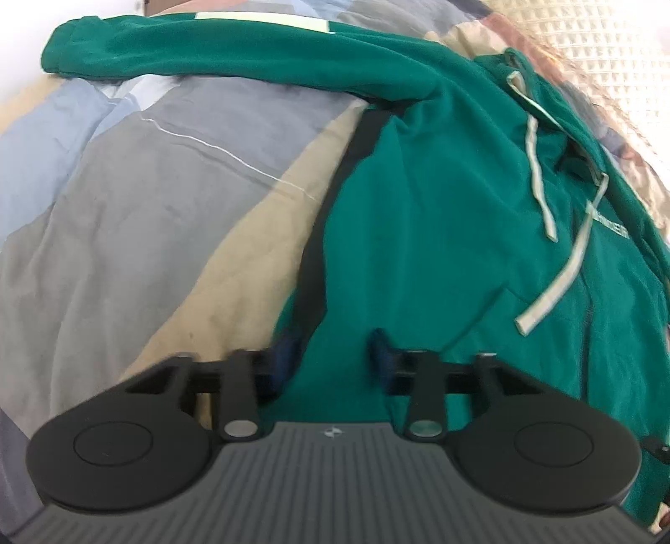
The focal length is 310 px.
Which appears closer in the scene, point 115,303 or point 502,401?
point 502,401

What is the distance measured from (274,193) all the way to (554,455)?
22.4 centimetres

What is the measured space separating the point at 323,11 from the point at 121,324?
2.045 feet

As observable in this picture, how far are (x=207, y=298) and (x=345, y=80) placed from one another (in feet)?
0.84

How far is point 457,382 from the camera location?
8.9cm

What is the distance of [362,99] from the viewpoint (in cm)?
31.4

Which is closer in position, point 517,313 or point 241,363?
point 241,363

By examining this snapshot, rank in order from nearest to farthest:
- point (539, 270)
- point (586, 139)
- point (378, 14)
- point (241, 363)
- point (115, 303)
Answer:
point (241, 363)
point (115, 303)
point (539, 270)
point (586, 139)
point (378, 14)

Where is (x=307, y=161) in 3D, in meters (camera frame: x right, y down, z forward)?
(-0.023, -0.087, 0.254)

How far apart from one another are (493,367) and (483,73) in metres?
0.49

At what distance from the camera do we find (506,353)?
21.1 centimetres

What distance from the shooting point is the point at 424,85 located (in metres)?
0.28

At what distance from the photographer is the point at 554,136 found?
0.39 m

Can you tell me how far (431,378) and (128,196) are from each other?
0.22 meters

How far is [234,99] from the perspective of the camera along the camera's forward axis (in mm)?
268

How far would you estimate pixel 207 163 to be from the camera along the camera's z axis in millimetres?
225

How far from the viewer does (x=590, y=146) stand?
1.203 ft

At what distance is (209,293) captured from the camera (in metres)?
0.18

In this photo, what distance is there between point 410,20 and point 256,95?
0.41 m

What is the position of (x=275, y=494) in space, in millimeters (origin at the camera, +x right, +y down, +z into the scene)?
(-10, 38, 42)

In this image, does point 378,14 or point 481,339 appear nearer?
point 481,339

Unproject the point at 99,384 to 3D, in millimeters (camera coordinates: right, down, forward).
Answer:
(-129, 65, 128)

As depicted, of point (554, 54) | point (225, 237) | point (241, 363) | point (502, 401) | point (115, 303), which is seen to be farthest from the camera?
point (554, 54)
